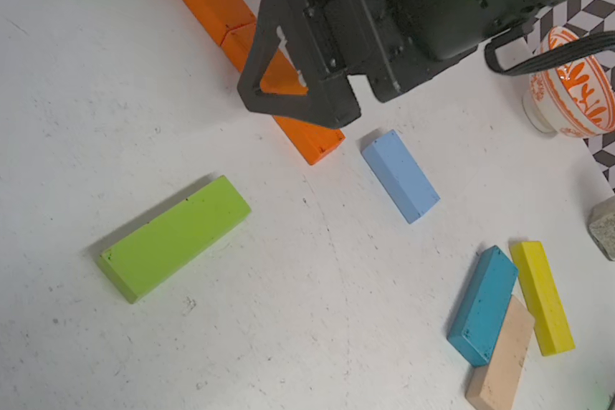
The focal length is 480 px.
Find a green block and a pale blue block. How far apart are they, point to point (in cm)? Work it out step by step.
Green block: at (191, 226), depth ~ 24.2 cm
Pale blue block: at (386, 155), depth ~ 34.2 cm
Gap across the image ~ 11.6 cm
Depth gap = 34.2 - 24.2 = 10.0 cm
Straight-line distance = sqrt(gap across the image**2 + depth gap**2) = sqrt(11.6**2 + 10.0**2) = 15.3 cm
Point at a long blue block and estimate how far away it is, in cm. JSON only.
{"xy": [472, 337], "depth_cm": 32.9}
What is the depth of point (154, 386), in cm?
21.5
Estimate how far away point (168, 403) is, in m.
0.216
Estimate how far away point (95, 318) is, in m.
0.211
